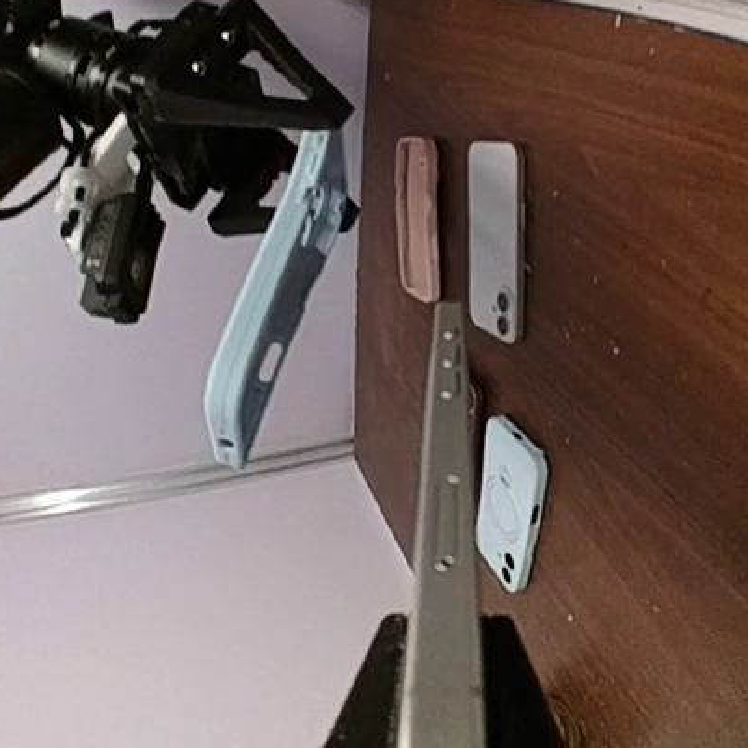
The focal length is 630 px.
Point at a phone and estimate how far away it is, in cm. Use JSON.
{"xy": [494, 162], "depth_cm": 44.5}
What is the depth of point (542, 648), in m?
0.495
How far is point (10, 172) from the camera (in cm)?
25.4
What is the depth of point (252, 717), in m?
0.627
